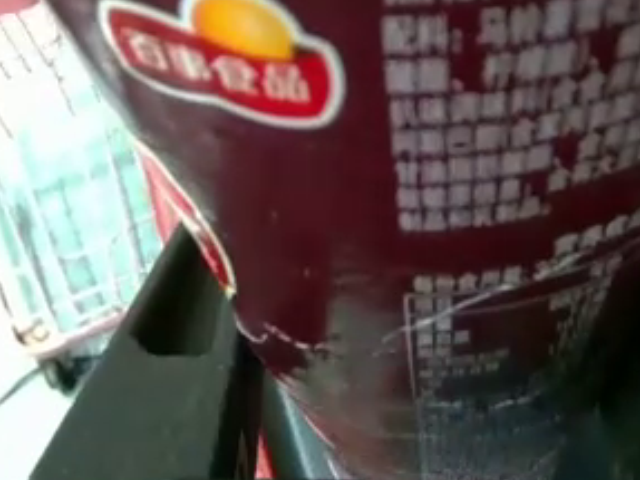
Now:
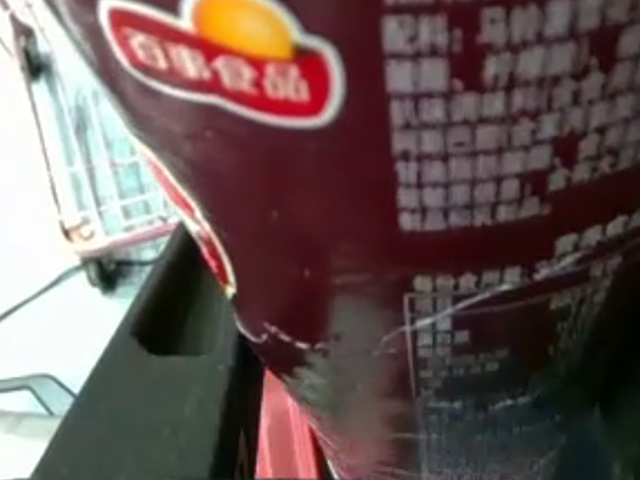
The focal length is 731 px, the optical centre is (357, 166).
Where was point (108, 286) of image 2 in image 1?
[68, 386]
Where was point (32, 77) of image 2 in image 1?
out of view
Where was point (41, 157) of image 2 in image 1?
out of view
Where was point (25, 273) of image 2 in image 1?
out of view
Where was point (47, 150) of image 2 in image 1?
out of view
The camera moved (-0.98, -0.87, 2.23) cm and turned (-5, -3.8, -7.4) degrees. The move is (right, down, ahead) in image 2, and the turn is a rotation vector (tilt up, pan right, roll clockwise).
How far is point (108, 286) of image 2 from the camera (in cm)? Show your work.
In image 1: (68, 386)
Lens distortion: small
Without the rotation = (68, 386) rotated by (5, 3.8, 7.4) degrees = (107, 280)
Parallax in y = 280 - 286 = -6 px, too small to triangulate
Depth by eye: about 121.0 cm
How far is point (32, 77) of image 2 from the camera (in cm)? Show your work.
In image 1: out of view, so can't triangulate
Depth by eye: about 139.2 cm
